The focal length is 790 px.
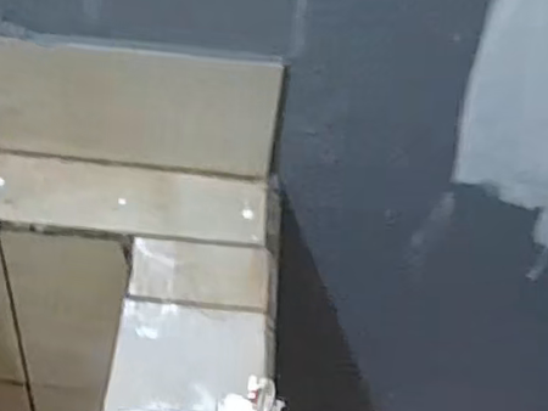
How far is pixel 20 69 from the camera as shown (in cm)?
79.0

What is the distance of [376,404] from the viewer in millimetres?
1230

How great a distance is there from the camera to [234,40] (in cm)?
76.7

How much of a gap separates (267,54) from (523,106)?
259 millimetres

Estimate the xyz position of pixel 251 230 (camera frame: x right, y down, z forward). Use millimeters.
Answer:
(-25, 25, 821)

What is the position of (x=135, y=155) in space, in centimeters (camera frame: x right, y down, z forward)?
(-15.0, -5.5, 84.6)

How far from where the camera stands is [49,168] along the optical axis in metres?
0.85

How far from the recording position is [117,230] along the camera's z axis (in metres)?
0.79

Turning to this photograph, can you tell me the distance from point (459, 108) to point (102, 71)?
36.1 centimetres

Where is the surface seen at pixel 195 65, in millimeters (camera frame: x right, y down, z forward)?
(-80, -141, 790)

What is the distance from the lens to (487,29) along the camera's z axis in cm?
75.6

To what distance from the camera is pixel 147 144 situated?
0.84 metres

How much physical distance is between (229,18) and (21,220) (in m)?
0.30

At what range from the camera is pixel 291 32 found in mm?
753

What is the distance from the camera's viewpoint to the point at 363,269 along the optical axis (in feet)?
3.24
